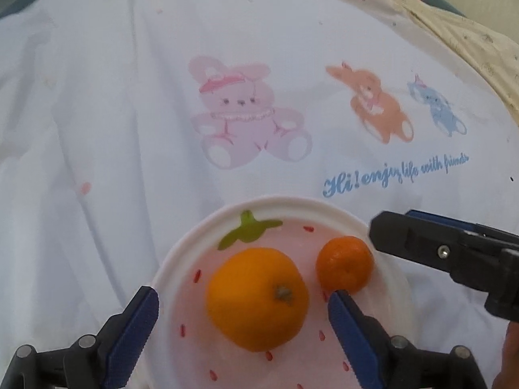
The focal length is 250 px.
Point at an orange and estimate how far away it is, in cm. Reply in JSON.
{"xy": [257, 299], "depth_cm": 12.3}
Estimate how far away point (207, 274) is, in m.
0.161
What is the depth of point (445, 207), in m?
0.214
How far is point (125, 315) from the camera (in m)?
0.087
